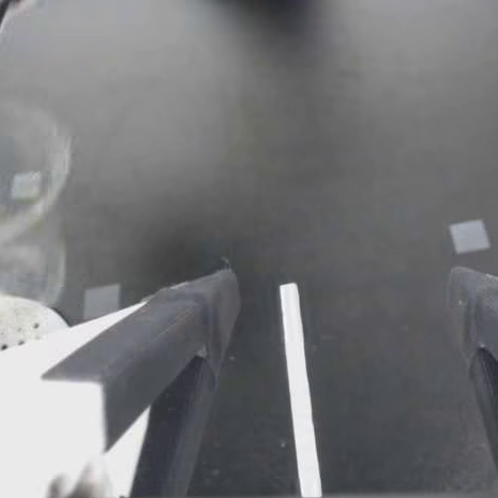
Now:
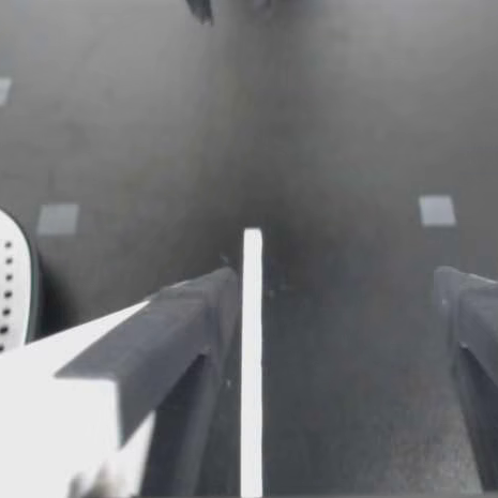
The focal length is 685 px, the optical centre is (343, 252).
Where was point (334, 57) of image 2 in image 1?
[347, 95]
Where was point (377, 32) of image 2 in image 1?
[387, 62]
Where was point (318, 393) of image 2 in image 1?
[371, 444]
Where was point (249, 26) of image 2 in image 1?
[259, 78]
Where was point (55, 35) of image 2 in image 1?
[78, 119]
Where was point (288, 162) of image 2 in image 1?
[314, 210]
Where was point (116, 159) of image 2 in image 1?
[148, 232]
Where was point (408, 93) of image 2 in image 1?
[426, 120]
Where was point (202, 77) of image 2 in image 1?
[221, 137]
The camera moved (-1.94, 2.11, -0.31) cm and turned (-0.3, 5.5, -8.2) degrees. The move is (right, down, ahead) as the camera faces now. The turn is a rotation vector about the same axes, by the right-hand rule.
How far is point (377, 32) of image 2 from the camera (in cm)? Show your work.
In image 1: (387, 62)
Lens distortion: small
Corrected for the turn = (387, 62) rotated by (0.3, -5.5, 8.2) degrees = (348, 62)
Shift in y = 62 − 32 = 30 px
Pixels from centre = 62 − 252 = -190 px
Depth = (focal length × move down − pixels from centre × move ahead) ÷ shift = (685 × 2.11 − (-190) × (-0.31)) ÷ 30 = (1445.35 − 58.9) ÷ 30 = 1386.45 ÷ 30 = 46.2 cm
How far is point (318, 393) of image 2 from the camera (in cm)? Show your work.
In image 1: (371, 444)
Lens distortion: small
Corrected for the turn = (371, 444) rotated by (0.3, -5.5, 8.2) degrees = (278, 438)
Shift in y = 438 − 393 = 45 px
Pixels from centre = 438 − 252 = 186 px
Depth = (focal length × move down − pixels from centre × move ahead) ÷ shift = (685 × 2.11 − 186 × (-0.31)) ÷ 45 = (1445.35 − (-57.66)) ÷ 45 = 1503.01 ÷ 45 = 33.4 cm
